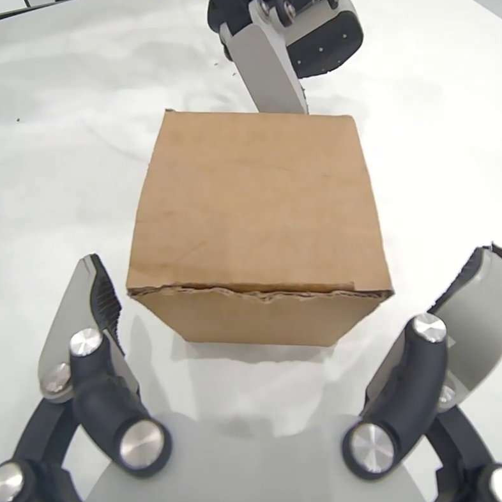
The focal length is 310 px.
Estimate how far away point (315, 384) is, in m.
0.16
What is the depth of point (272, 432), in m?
0.15
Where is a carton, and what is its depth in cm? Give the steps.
Pixel: (262, 211)
Endpoints: (135, 224), (380, 232)
Apparent size = √((380 - 135)² + (232 - 224)²) = 245 px
Physical size ≈ 7.1 cm
Distance from the camera = focal length · physical size / apparent size = 310 · 7.1 / 245 = 9.0 cm
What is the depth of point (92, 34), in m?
0.31
